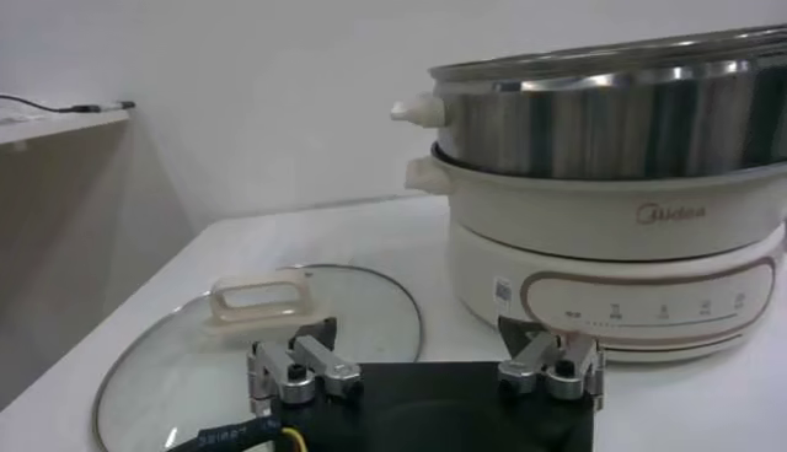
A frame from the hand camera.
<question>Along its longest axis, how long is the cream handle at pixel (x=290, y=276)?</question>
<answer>Maybe 8.9 cm.</answer>
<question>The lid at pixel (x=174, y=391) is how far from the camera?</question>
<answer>Looks like 33.0 cm.</answer>
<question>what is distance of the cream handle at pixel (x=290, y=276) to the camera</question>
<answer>It's about 35.4 cm away.</answer>
